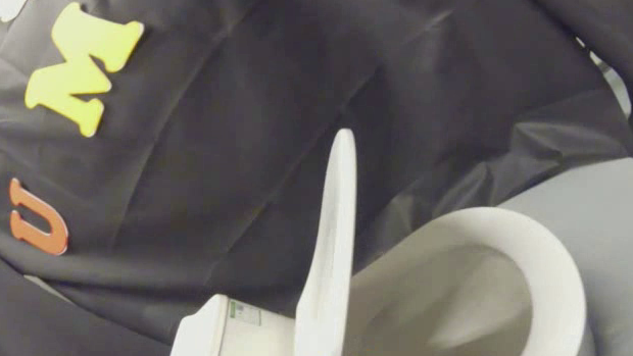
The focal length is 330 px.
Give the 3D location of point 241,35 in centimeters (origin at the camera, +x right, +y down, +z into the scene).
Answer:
(-19.1, -42.0, 73.9)

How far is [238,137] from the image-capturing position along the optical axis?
0.880m

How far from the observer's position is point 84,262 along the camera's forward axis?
1034 millimetres

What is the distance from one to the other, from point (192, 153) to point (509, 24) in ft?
2.930

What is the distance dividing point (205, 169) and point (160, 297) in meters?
0.689

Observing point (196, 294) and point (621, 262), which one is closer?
point (621, 262)

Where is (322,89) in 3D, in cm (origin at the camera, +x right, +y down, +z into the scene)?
(1.1, -26.8, 83.1)

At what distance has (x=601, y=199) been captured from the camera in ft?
1.830

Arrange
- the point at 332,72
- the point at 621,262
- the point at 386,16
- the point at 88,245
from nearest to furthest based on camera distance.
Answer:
1. the point at 621,262
2. the point at 386,16
3. the point at 332,72
4. the point at 88,245

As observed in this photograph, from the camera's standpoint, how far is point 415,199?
39.28 inches

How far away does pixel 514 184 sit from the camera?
2.748 ft

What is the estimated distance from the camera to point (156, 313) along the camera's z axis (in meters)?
1.167

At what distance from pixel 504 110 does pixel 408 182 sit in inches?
15.23

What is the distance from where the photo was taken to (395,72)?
80.3 cm

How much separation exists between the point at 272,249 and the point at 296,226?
13.5 cm

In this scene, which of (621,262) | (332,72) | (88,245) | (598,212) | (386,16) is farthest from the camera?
(88,245)

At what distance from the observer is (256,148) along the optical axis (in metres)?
0.902

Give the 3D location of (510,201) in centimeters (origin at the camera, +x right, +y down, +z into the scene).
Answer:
(57.2, 5.8, 85.2)

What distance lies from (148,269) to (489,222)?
1175 millimetres

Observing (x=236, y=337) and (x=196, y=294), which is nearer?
(x=236, y=337)

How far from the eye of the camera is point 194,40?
2.391ft

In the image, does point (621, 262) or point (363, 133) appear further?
point (363, 133)

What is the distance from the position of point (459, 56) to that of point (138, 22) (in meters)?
0.823
